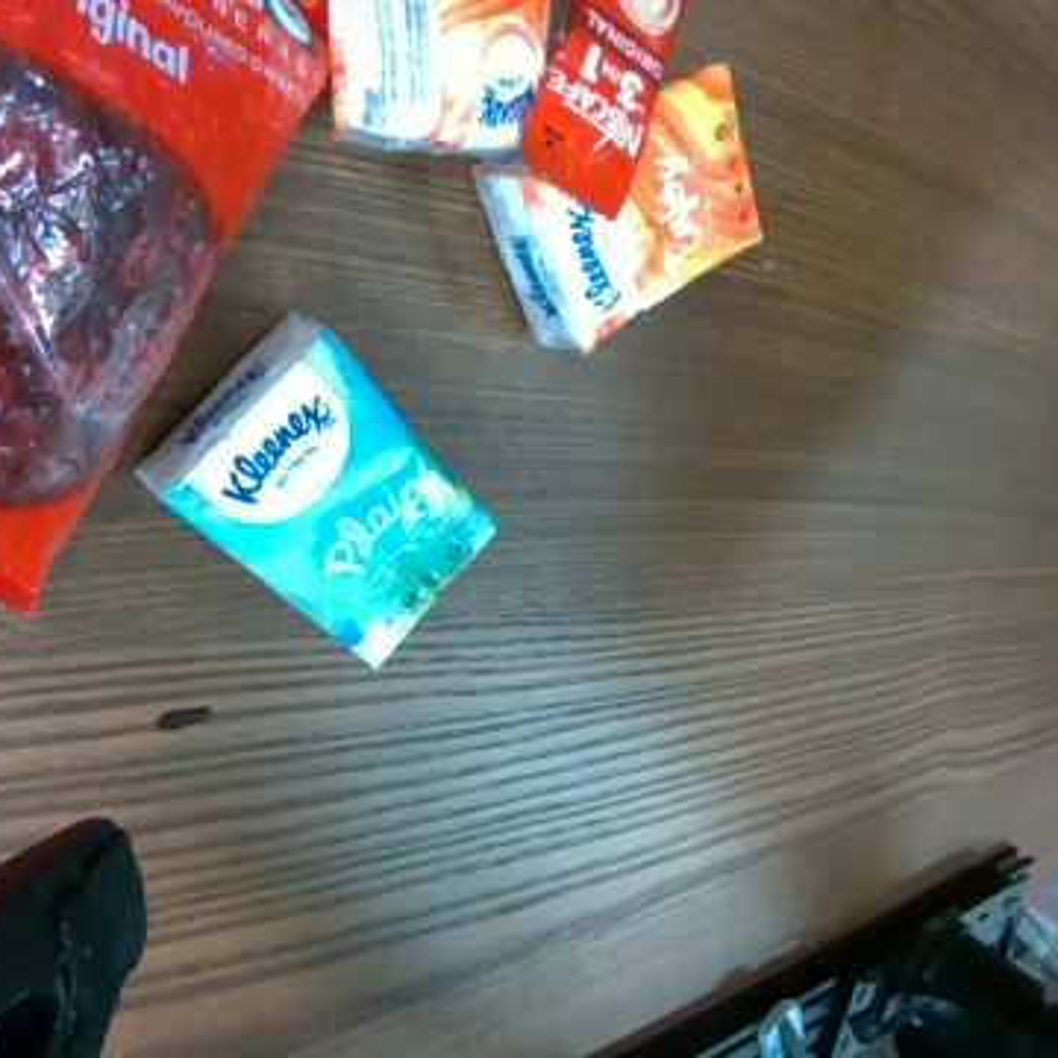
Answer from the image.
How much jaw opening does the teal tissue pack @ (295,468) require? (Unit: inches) Around 1.9 inches, I'd say.
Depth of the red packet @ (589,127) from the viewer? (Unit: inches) About 8.9 inches from the camera.
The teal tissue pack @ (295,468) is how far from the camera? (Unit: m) Somewhere near 0.209 metres.
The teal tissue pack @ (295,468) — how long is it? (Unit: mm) I'd guess 72 millimetres.
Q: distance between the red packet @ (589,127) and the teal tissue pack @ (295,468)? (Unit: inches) I'd say 4.2 inches.
